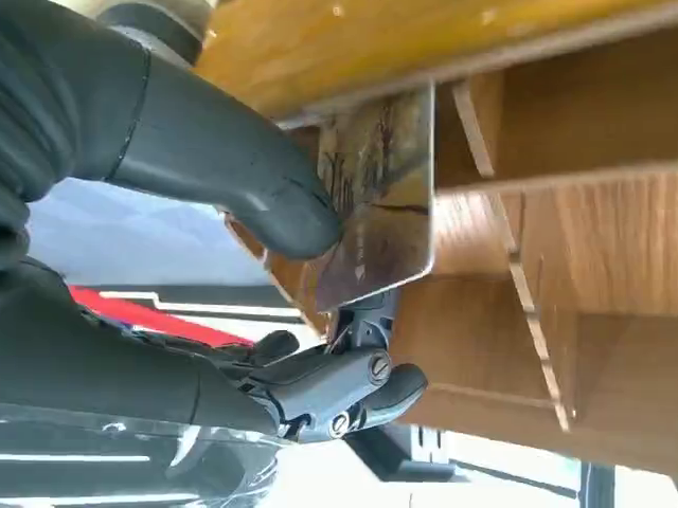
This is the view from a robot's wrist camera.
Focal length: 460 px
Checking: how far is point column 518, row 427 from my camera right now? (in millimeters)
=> 246 millimeters
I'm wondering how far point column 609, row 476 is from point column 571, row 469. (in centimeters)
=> 30.5 centimeters
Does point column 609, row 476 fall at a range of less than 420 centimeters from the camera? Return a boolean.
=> true
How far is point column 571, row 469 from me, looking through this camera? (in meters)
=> 3.069 meters
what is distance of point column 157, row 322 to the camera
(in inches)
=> 33.0 inches
